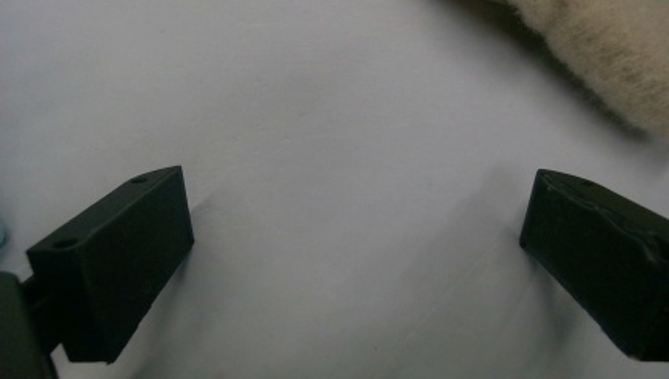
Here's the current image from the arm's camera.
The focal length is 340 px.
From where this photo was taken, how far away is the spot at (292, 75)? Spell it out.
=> twelve centimetres
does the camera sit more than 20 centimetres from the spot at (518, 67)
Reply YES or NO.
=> NO
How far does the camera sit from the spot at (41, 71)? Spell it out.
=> twelve centimetres
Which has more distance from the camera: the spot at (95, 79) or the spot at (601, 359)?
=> the spot at (95, 79)
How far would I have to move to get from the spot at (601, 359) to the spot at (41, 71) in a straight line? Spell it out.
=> nineteen centimetres
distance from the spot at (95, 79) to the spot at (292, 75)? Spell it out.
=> seven centimetres
